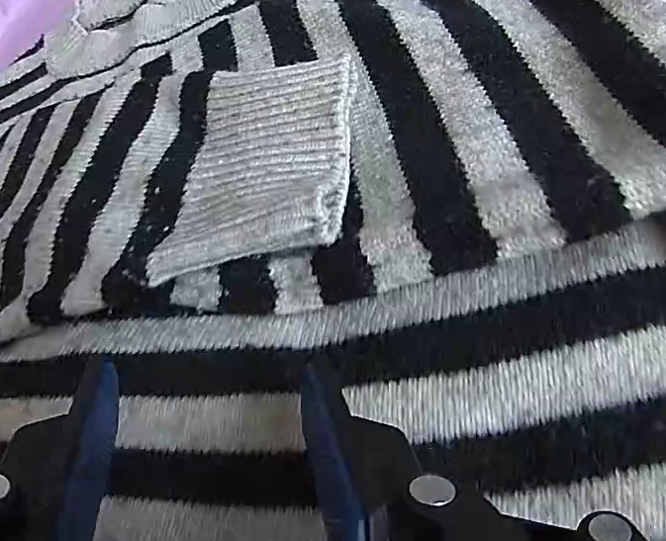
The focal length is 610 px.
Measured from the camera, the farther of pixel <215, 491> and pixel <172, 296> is pixel <172, 296>.
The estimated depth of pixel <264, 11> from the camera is 205 millimeters.
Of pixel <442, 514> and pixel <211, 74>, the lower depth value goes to pixel <442, 514>.
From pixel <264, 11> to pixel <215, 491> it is 162 millimeters.
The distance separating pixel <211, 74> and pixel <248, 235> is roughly 69 millimeters.
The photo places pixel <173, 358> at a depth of 151 millimeters.
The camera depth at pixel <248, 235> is 151 millimeters.
